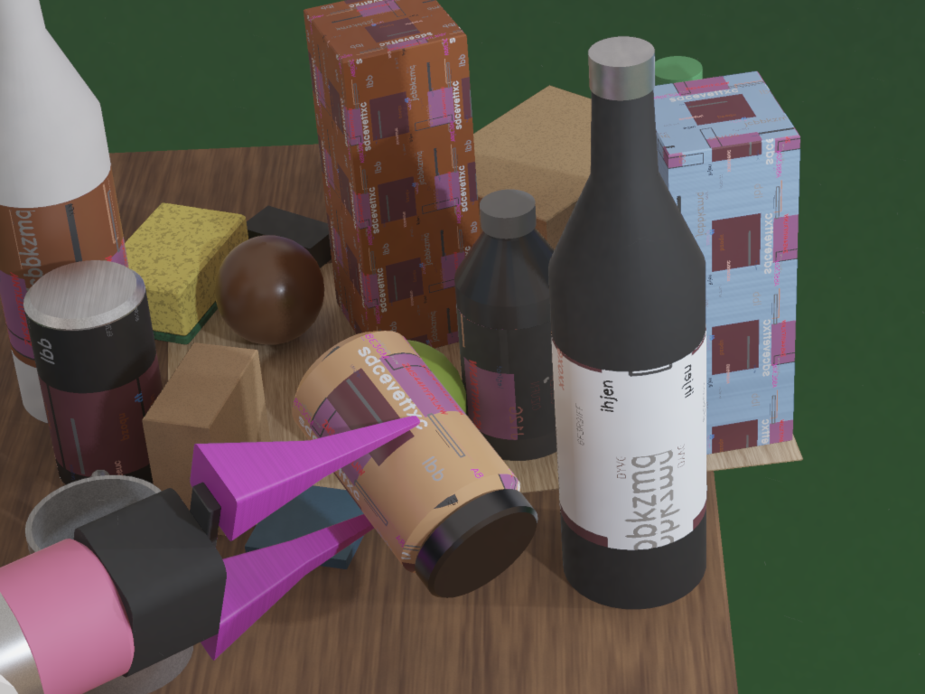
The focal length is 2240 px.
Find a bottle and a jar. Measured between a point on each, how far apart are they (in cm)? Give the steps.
Bottle: pixel (629, 358), depth ≈ 106.3 cm
Jar: pixel (421, 470), depth ≈ 102.0 cm
Offset across the image ≈ 11.0 cm
Depth offset = 106.3 - 102.0 = 4.3 cm
Straight-line distance = sqrt(offset across the image^2 + depth offset^2) = sqrt(11.0^2 + 4.3^2) = 11.8 cm
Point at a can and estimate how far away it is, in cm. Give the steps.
Position in the image: (95, 367)
Opposite edges: (41, 385), (158, 365)
Apparent size = sqrt((158 - 41)^2 + (385 - 365)^2) = 119 px
Physical size ≈ 6.5 cm
Depth = focal length * physical size / apparent size = 2240 * 6.5 / 119 = 122.4 cm
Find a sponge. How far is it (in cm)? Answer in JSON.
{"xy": [182, 265], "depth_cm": 138.1}
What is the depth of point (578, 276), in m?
1.054
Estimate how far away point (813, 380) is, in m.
2.877
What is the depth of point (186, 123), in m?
3.560
